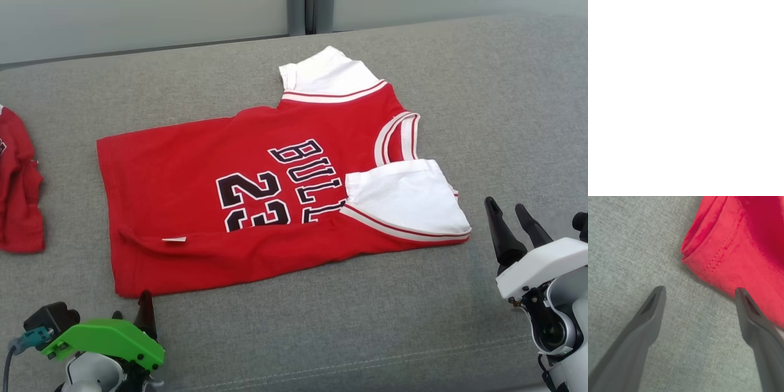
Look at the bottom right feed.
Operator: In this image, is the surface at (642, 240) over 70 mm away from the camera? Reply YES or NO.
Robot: YES
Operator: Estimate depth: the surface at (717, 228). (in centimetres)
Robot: 10.8 cm
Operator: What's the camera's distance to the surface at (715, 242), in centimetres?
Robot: 10.8 cm
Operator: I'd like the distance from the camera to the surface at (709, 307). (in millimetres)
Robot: 120 mm
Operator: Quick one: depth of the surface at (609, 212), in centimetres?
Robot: 10.2 cm
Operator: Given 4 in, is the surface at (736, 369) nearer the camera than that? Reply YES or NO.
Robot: NO
